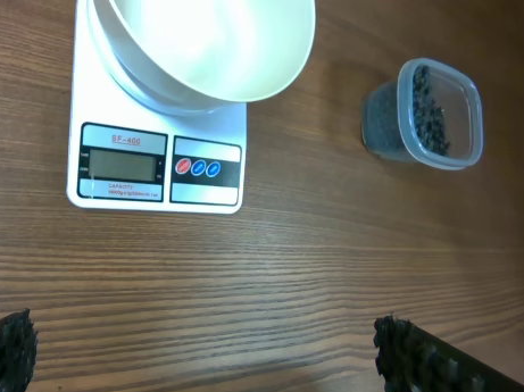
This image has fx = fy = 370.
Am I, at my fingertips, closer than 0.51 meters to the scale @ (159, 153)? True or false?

True.

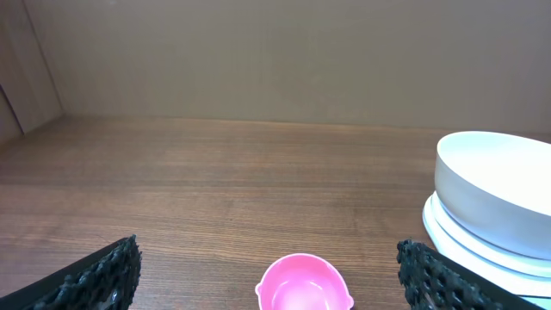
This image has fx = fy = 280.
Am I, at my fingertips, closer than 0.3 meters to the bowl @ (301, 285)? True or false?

True.

